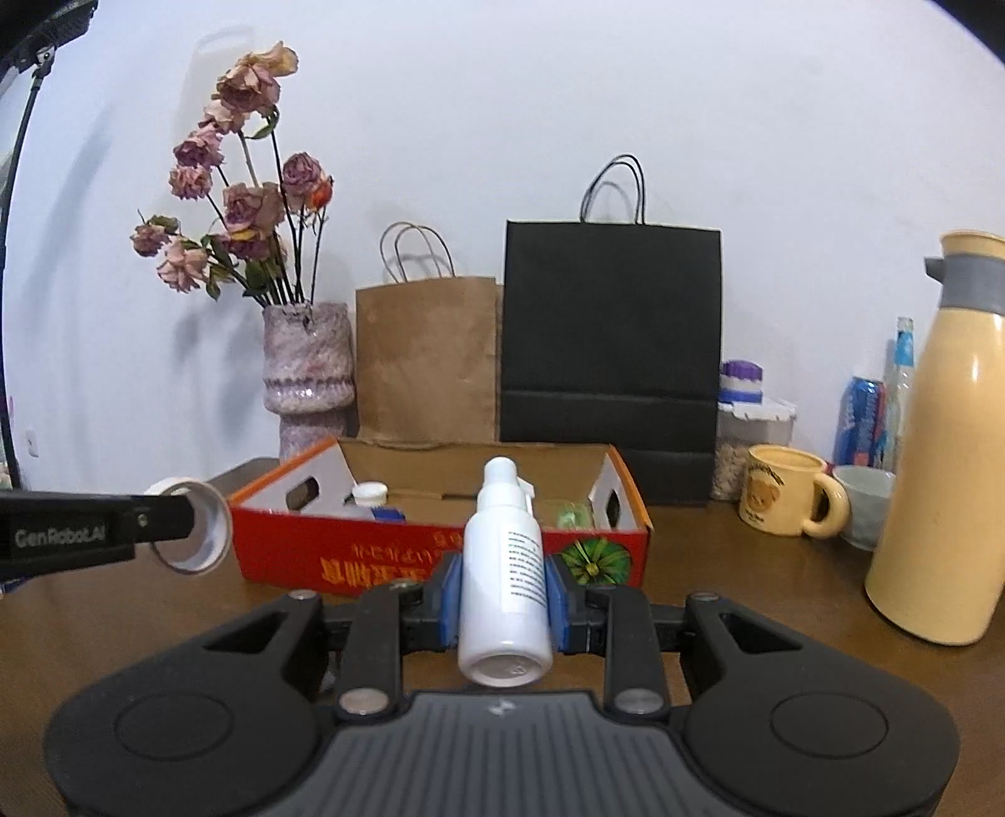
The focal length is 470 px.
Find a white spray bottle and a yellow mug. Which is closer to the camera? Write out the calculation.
White spray bottle: at (506, 566), depth ≈ 12.5 cm
Yellow mug: at (792, 497), depth ≈ 42.9 cm
Compare the depths: 12.5 < 42.9
Answer: white spray bottle
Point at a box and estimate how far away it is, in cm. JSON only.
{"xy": [352, 560], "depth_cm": 33.1}
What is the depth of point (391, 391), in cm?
62.2
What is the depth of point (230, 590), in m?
0.34
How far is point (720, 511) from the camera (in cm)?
51.3
